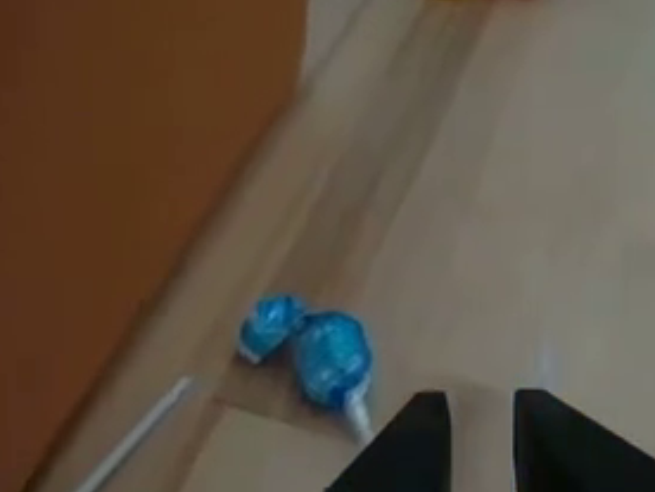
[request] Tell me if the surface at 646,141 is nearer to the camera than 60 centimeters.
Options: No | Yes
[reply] Yes
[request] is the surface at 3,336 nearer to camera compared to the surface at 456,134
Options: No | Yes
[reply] Yes
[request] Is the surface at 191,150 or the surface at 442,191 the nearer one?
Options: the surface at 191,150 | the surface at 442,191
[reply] the surface at 191,150
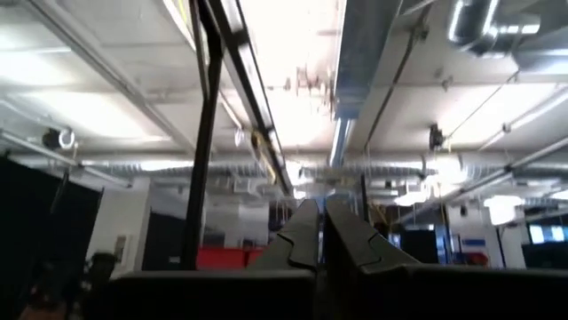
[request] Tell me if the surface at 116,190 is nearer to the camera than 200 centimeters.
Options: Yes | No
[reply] No
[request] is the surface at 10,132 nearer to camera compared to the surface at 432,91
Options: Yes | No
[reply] No
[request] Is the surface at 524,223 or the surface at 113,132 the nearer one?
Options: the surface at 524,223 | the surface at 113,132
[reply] the surface at 113,132
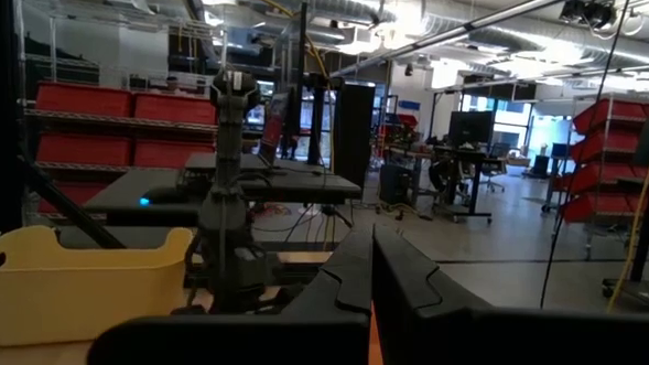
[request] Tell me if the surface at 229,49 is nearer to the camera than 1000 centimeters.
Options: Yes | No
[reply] Yes
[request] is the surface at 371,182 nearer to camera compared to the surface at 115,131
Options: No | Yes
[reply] No
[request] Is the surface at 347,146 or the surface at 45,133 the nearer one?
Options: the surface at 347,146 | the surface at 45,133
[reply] the surface at 45,133
